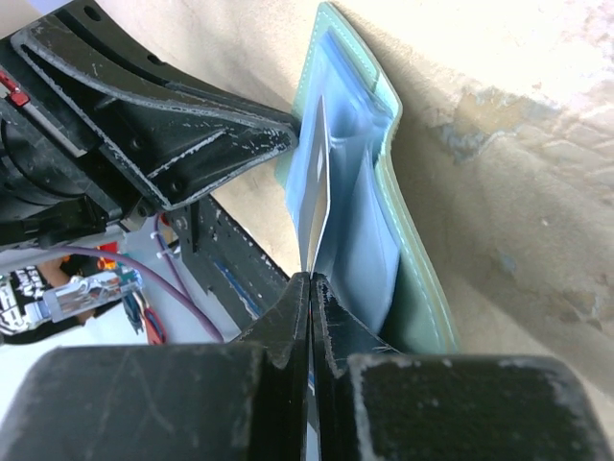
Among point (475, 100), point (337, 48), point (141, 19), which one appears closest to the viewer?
point (475, 100)

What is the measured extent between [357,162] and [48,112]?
0.14m

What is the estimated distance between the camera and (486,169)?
12.9 cm

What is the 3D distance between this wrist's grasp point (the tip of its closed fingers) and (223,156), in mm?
90

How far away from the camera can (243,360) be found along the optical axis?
34 mm

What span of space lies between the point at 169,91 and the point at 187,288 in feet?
1.08

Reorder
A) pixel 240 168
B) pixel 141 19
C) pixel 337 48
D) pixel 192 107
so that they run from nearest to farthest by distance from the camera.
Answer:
1. pixel 337 48
2. pixel 192 107
3. pixel 240 168
4. pixel 141 19

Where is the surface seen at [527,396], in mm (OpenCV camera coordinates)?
(18, 13, 31)

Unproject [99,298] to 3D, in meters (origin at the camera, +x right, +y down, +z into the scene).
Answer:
(-0.387, 0.111, 0.672)

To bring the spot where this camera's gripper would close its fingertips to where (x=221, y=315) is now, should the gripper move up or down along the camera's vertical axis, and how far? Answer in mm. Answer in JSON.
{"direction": "down", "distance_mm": 66}

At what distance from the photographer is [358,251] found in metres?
0.13

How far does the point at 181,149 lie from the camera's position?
19.3 centimetres

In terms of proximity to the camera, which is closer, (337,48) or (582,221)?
(582,221)

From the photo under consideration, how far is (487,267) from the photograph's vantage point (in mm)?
140

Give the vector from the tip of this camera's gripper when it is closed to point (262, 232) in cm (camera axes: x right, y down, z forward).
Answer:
(-3.7, -2.0, 12.7)

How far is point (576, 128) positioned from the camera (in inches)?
4.13

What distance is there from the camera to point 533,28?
0.345 feet

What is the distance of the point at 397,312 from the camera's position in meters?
0.12

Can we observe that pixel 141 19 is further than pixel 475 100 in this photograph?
Yes

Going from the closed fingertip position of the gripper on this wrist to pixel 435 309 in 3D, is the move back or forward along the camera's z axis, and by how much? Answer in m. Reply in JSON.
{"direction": "back", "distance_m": 0.046}

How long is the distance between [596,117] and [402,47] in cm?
7.0

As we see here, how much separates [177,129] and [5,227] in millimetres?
167

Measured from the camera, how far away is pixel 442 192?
14.6 centimetres

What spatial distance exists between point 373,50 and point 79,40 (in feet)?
0.42

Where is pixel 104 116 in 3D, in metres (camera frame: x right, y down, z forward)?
(-0.098, -0.056, 0.175)

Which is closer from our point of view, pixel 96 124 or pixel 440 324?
pixel 440 324

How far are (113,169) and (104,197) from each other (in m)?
0.02
